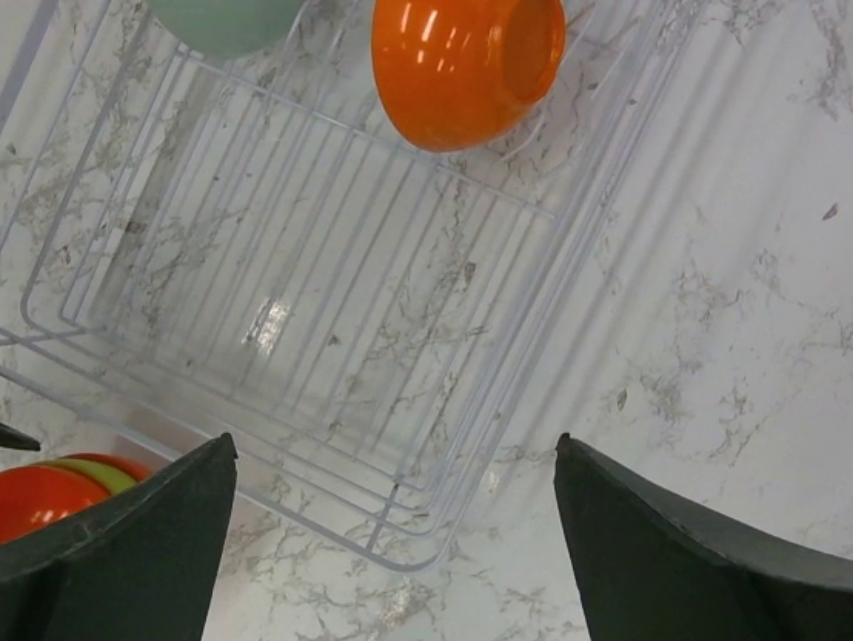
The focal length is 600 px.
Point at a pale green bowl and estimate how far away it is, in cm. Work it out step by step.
Position in the image: (227, 30)
Edges: (167, 29), (290, 29)
Size in pixels = 290 - 167 = 123 px
Physical size ~ 6.8 cm
Depth = focal length * physical size / size in pixels = 600 * 6.8 / 123 = 33.2 cm
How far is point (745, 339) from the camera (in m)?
0.381
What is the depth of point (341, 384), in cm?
40.6
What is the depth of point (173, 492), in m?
0.110
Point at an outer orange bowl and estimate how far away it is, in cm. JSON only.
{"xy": [462, 68], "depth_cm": 28.6}
